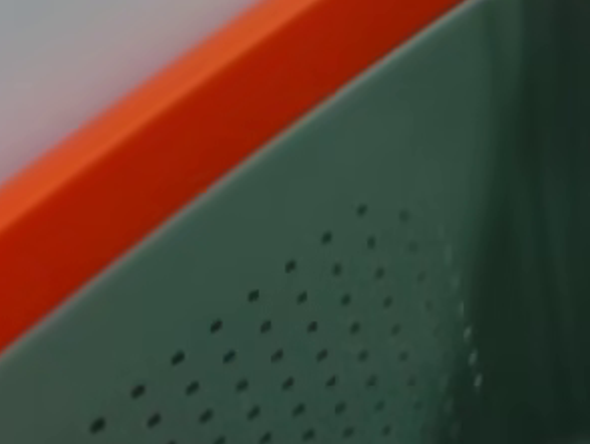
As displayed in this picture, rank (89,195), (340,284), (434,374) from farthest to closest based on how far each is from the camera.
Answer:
(434,374) > (340,284) > (89,195)

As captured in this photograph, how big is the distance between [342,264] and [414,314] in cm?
3.4

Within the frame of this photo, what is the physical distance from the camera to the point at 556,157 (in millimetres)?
280

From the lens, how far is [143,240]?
0.218 m

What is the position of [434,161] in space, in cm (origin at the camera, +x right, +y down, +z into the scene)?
(3.0, -1.3, 26.4)

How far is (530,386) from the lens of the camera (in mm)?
329

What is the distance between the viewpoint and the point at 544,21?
256 mm

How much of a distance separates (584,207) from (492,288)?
0.030m

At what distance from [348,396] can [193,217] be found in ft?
0.255

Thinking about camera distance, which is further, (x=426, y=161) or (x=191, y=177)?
(x=426, y=161)

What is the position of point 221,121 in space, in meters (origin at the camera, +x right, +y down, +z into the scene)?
(-0.013, -0.018, 0.219)

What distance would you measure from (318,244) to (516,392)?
104 millimetres

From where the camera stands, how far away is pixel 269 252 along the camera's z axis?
0.792 feet

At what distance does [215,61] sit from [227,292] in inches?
1.87

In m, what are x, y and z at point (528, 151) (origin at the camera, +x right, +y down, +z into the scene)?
(0.053, -0.016, 0.278)

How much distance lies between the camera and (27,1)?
201mm

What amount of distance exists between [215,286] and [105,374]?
0.027 m

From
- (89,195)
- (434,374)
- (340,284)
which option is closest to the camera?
(89,195)

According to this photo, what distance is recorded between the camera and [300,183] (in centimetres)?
23.9

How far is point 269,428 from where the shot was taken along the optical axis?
10.51 inches

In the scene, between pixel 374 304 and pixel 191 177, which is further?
pixel 374 304

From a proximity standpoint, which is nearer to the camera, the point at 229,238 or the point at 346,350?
the point at 229,238

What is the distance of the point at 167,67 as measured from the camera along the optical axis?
8.79 inches
